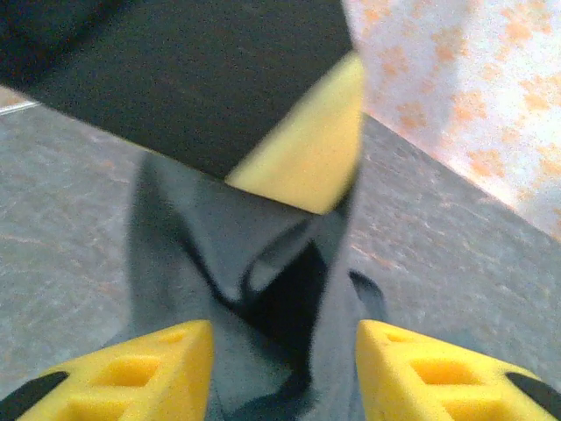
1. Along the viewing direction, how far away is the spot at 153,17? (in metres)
Close to 0.05 metres.
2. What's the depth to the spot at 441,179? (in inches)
I'd estimate 21 inches.
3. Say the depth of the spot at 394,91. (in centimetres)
Around 59 centimetres.
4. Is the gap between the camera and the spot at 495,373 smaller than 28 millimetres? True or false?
False
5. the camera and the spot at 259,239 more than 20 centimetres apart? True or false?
False
